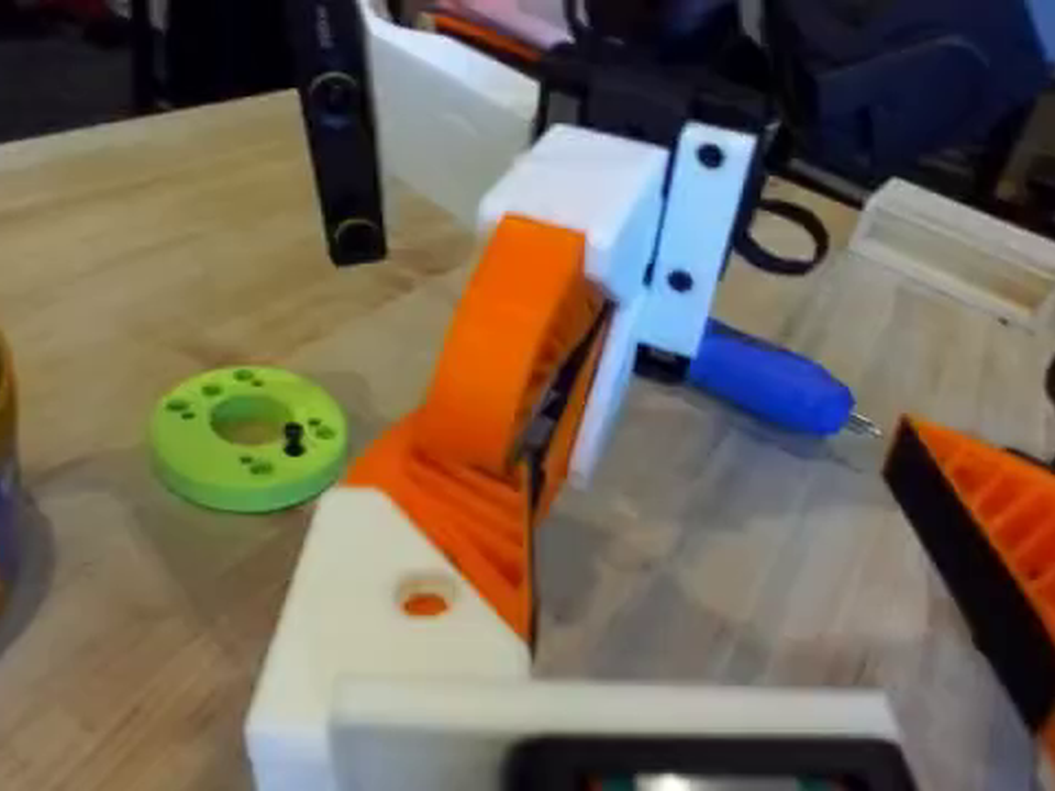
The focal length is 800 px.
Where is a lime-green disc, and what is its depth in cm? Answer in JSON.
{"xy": [247, 425], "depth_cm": 39.3}
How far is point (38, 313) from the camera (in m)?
0.439
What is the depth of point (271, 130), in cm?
70.6
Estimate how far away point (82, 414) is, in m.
0.385
